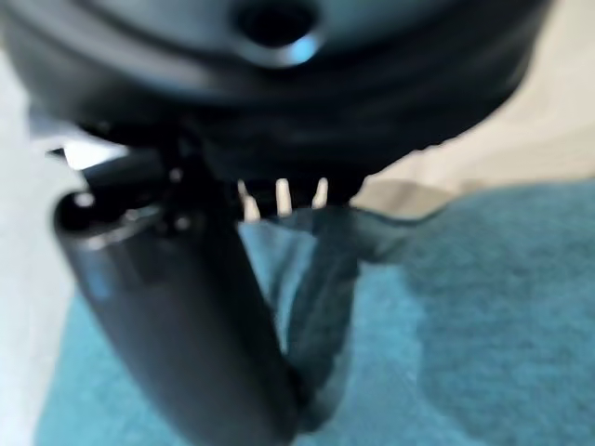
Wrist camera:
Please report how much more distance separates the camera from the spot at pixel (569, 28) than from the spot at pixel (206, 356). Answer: about 8.7 centimetres
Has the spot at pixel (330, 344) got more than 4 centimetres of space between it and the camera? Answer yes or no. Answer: yes
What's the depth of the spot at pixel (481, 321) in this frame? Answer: about 7.0 centimetres
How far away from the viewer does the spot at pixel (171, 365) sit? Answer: about 6.1 centimetres
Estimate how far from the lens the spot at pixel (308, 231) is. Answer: about 10.4 centimetres
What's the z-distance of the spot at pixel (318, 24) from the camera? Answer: about 4.1 centimetres
